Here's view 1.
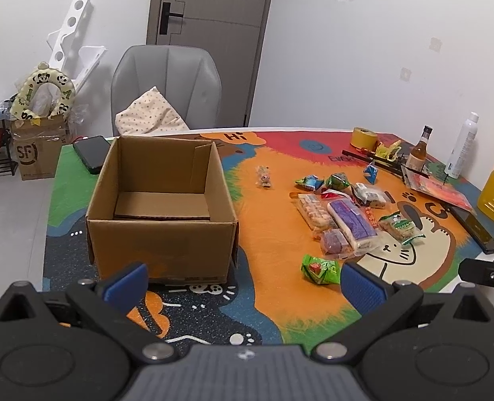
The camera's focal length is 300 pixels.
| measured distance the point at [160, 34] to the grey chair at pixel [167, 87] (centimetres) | 88.8 |
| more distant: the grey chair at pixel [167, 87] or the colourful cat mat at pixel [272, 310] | grey chair |
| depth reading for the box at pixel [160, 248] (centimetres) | 29.1 |
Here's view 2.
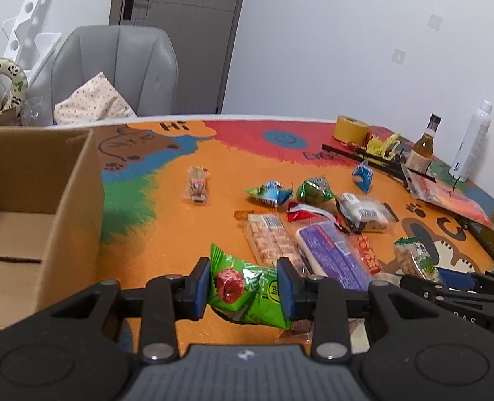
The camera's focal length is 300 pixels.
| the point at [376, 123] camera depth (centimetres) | 102.7 |
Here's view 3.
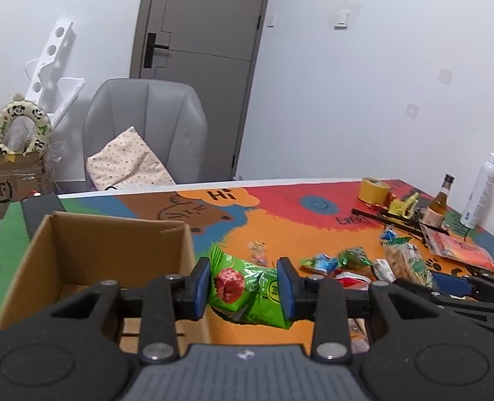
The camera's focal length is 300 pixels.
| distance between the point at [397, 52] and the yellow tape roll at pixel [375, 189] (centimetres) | 70.7 |
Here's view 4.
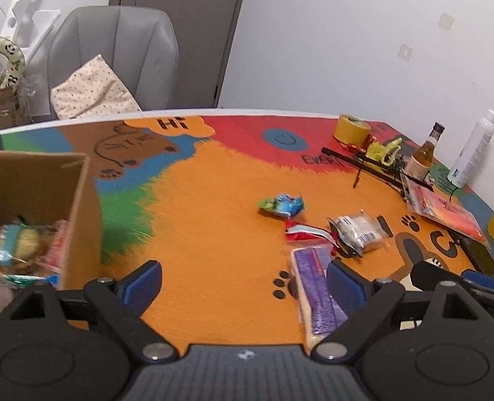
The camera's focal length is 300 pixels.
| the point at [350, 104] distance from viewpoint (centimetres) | 111.7 |
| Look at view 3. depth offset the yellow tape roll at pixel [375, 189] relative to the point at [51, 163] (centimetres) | -76.7 |
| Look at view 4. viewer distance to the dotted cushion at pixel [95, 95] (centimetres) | 85.6 |
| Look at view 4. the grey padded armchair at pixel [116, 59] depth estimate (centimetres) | 90.9 |
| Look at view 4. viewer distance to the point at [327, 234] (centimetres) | 36.2 |
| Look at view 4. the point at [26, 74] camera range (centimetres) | 124.9 |
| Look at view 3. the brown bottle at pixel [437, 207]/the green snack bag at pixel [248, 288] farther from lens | brown bottle |
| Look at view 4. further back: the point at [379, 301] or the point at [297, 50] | point at [297, 50] |
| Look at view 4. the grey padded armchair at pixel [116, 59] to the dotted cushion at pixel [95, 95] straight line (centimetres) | 17.1 |
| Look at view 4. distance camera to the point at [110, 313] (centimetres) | 7.3 |
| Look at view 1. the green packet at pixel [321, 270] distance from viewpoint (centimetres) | 36.5 |
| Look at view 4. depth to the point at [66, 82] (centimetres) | 79.0 |
